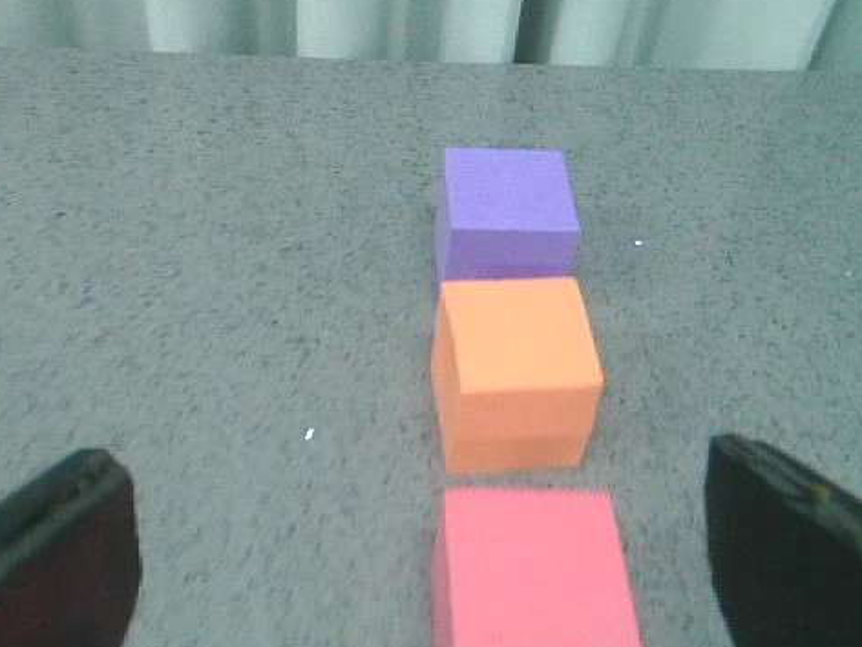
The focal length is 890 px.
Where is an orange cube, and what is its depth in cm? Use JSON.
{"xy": [515, 360], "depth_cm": 35.2}
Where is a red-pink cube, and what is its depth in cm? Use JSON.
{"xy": [536, 631], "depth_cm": 28.0}
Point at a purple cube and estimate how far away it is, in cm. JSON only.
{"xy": [508, 220], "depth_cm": 41.1}
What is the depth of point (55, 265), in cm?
45.2
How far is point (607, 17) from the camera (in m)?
0.60
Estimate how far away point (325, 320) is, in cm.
44.0
